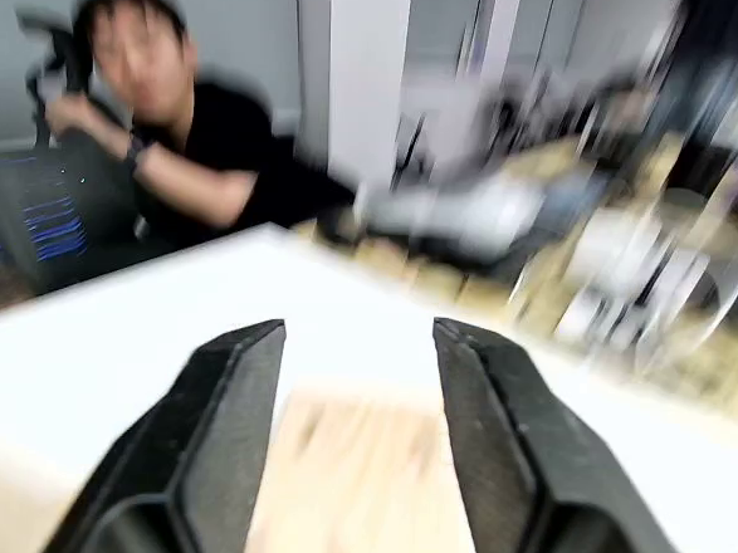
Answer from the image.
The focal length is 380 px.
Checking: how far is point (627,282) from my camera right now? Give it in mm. Maybe 456 millimetres.
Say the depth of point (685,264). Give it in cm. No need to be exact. About 45 centimetres.
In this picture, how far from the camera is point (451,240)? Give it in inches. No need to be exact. The camera is 23 inches from point (451,240).
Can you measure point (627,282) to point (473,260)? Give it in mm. The distance is about 190 millimetres.
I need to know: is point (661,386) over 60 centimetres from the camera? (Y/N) N
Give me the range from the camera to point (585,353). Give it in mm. Its depth is about 418 millimetres.
